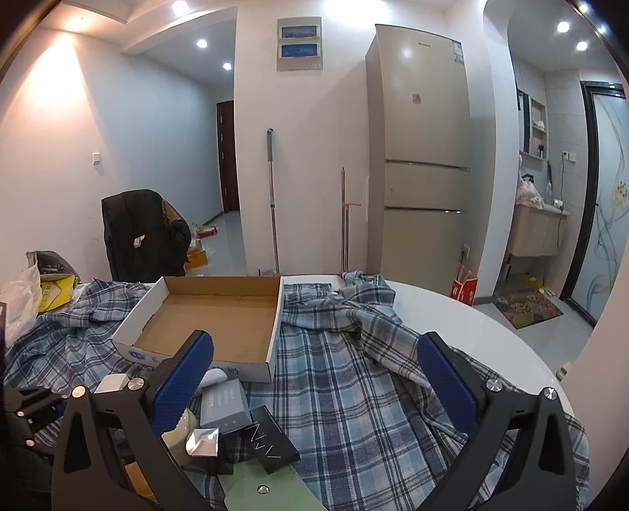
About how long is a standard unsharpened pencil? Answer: A standard unsharpened pencil is about 19 centimetres long.
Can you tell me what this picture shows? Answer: Two gripper jaws reach over a white table with a rumpled cloth, an open cardboard box and some small items, in a home with a fridge and mop-like poles along the wall.
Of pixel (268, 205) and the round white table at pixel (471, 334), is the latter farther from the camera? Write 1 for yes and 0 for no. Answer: 0
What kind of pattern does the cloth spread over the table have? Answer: A plaid check pattern
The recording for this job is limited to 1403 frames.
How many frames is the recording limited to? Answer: The recording is limited to 1403 frames.
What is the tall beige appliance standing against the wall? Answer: A refrigerator
